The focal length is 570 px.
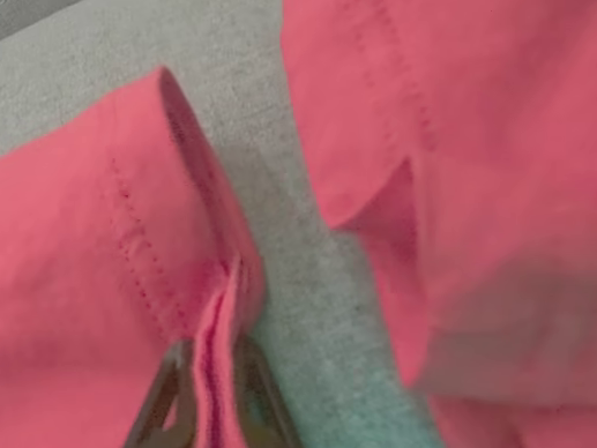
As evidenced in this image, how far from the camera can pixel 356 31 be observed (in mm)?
95

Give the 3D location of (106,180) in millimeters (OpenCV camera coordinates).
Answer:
(-35, -8, 102)

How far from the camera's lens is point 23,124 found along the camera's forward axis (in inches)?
6.92

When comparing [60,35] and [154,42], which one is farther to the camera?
[60,35]

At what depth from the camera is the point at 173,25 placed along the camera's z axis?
0.638 feet

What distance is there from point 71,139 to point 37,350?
1.74 inches

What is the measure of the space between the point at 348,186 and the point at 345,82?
1.9 cm

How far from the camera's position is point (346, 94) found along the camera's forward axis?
90mm

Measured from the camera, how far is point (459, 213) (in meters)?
0.067

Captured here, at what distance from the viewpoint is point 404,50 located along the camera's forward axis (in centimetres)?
8.9

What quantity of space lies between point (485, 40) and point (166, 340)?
6.6cm

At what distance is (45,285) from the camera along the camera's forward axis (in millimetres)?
98

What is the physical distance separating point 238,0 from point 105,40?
0.163ft

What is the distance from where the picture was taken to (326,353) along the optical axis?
9.9 cm

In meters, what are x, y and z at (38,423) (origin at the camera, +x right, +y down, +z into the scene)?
(-0.046, 0.035, 0.093)

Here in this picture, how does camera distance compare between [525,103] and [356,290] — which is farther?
[356,290]

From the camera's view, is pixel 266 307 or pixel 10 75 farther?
pixel 10 75

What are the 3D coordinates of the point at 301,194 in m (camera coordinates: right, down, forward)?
(0.000, -0.006, 0.125)

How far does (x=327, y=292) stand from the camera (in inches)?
4.22

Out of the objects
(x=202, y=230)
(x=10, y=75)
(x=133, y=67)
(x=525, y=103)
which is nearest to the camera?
(x=525, y=103)

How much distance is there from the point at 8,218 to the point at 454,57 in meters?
0.084

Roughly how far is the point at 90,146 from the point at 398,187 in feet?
0.208

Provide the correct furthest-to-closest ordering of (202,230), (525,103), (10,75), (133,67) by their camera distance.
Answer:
(10,75), (133,67), (202,230), (525,103)
